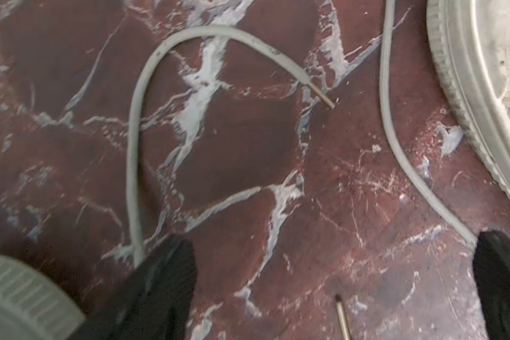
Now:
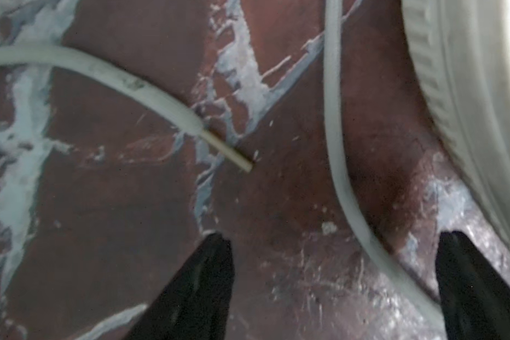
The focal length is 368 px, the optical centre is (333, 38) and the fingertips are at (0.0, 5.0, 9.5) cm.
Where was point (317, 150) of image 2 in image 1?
[373, 100]
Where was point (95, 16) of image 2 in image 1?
[256, 15]
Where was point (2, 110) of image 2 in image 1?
[195, 62]
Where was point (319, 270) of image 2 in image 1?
[368, 174]
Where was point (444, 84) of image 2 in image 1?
[445, 48]
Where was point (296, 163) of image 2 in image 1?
[360, 107]
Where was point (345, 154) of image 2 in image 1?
[389, 103]
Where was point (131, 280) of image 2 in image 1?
[253, 170]
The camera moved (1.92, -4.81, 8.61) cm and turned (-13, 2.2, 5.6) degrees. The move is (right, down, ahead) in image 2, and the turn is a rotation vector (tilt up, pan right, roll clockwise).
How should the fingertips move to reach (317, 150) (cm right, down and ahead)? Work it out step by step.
Match in image 1: (373, 100)
Lens distortion: small
Corrected for the turn = (373, 100) rotated by (13, -2.2, -5.6) degrees = (360, 13)
Shift in y = 13 − 150 = -137 px
Pixels from centre = 13 − 38 = -25 px
Depth = (focal length × move down − pixels from centre × move ahead) ÷ shift = (368 × (-4.81) − (-25) × 8.61) ÷ (-137) = (-1770.08 − (-215.25)) ÷ (-137) = -1554.83 ÷ (-137) = 11.3 cm
Right of the camera ≈ -0.5 cm
Down from the camera ≈ 3.2 cm
From the fingertips = (right, down, depth) − fingertips = (-0.5, 3.2, 11.3) − (0.0, 5.0, 9.5) = (-0.5, -1.8, 1.8) cm
Would the fingertips close on that exact spot? no
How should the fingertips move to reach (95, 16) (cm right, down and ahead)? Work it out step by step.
Match in image 1: (256, 15)
Lens distortion: small
Corrected for the turn = (256, 15) rotated by (13, -2.2, -5.6) degrees = (232, -63)
Shift in x = 232 − 95 = 137 px
Pixels from centre = 232 − 333 = -101 px
Depth = (focal length × move right − pixels from centre × move ahead) ÷ shift = (368 × 1.92 − (-101) × 8.61) ÷ 137 = (706.56 − (-869.61)) ÷ 137 = 1576.17 ÷ 137 = 11.5 cm
Right of the camera = (x − centre x) × depth ÷ focal length = (95 − 333) × 11.5 ÷ 368 = -7.4 cm
Down from the camera = (y − centre y) × depth ÷ focal length = (16 − 38) × 11.5 ÷ 368 = -0.7 cm
From the fingertips = (right, down, depth) − fingertips = (-7.4, -0.7, 11.5) − (0.0, 5.0, 9.5) = (-7.4, -5.7, 2.0) cm
Would the fingertips close on that exact spot? no
